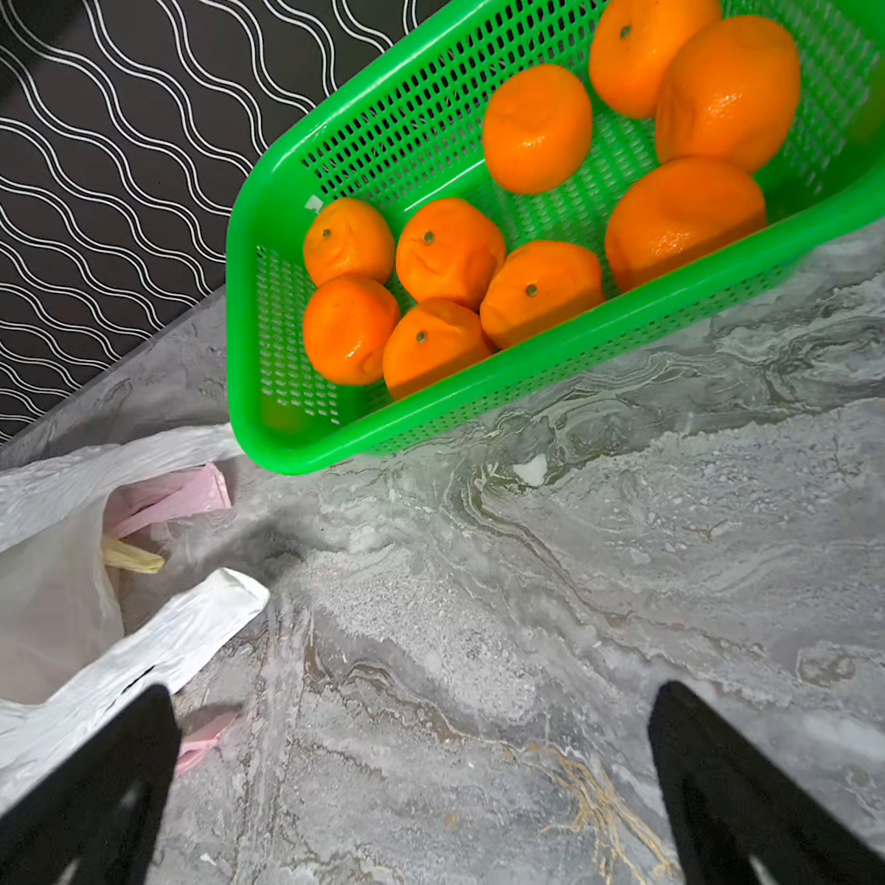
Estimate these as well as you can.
Prompt: Tell me whether the jaws would still fall short of the green basket near (240, 321) once pushed 120 millimeters along their axis. Format: JSON
Response: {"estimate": true}

Prompt: How big is the sideways gap from the hand to the green basket near (240, 321), and which way, in millimeters? Format: JSON Positive means right.
Response: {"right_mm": -128}

